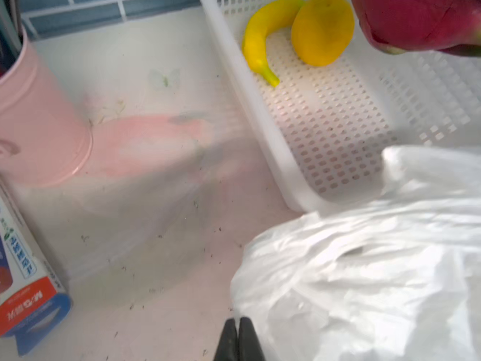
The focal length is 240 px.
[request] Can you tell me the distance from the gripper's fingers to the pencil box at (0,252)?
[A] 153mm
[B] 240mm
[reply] B
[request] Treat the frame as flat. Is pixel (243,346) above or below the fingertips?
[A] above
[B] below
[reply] B
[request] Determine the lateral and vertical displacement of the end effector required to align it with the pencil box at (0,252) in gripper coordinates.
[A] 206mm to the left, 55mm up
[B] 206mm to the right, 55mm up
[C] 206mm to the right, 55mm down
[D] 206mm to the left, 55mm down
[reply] D
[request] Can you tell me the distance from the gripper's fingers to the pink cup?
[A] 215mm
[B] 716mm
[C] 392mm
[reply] A
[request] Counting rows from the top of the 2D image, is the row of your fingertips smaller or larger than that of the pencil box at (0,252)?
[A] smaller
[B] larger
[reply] B
